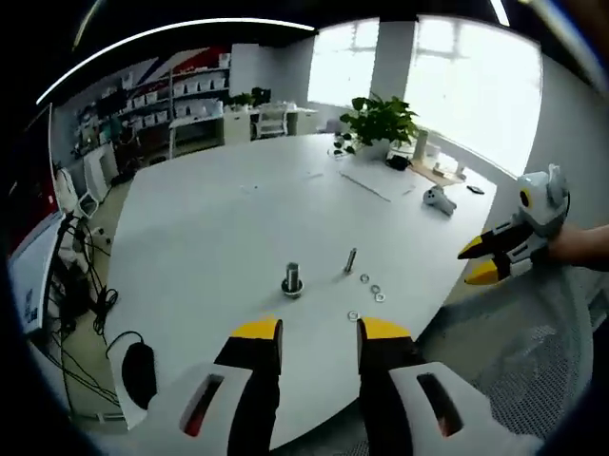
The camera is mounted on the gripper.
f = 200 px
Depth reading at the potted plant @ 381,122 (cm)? about 84 centimeters
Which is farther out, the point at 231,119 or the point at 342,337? the point at 231,119
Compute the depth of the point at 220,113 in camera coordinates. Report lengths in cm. about 281 centimeters
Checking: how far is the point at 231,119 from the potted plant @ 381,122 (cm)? about 282 centimeters
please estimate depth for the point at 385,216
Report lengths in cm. about 55 centimeters
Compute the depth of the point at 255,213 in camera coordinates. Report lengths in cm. about 50 centimeters
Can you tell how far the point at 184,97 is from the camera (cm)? about 379 centimeters
